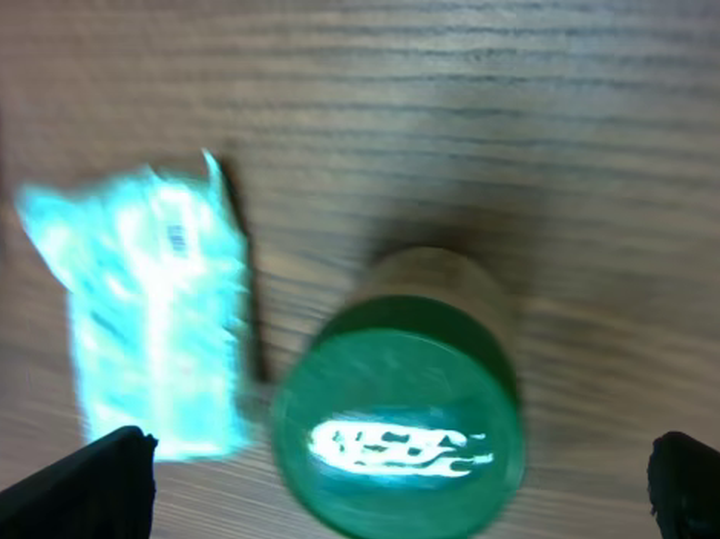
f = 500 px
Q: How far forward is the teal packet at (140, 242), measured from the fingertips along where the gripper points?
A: 10.4 cm more.
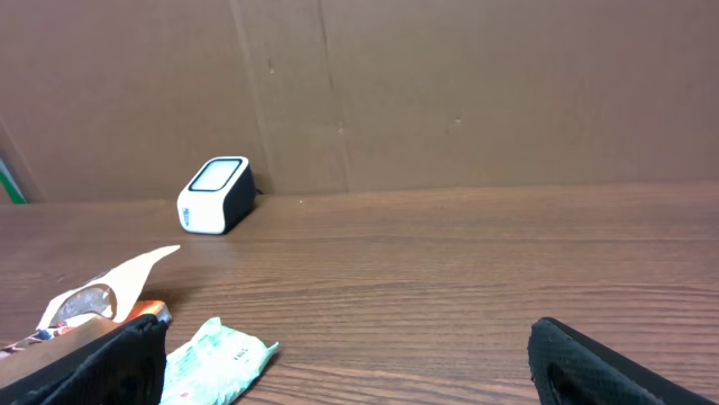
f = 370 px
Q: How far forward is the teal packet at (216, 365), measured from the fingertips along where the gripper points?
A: 15.0 cm more.
